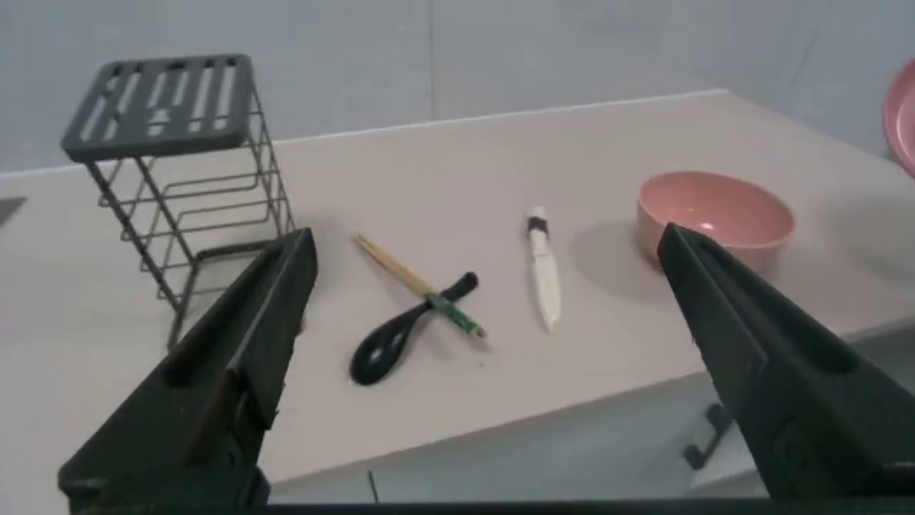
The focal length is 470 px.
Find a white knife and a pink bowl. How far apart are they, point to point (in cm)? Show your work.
White knife: at (538, 231), depth ≈ 54.4 cm
Pink bowl: at (709, 202), depth ≈ 53.5 cm
Gap across the image ≈ 20.0 cm
Depth gap = 54.4 - 53.5 = 0.9 cm
Total distance = √(gap across the image² + depth gap²) = √(20.0² + 0.9²) = 20.0 cm
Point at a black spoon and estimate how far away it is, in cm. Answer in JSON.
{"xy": [379, 351], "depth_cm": 38.1}
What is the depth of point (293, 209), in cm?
60.2
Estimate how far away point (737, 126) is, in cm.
83.8
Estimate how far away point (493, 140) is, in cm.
77.9
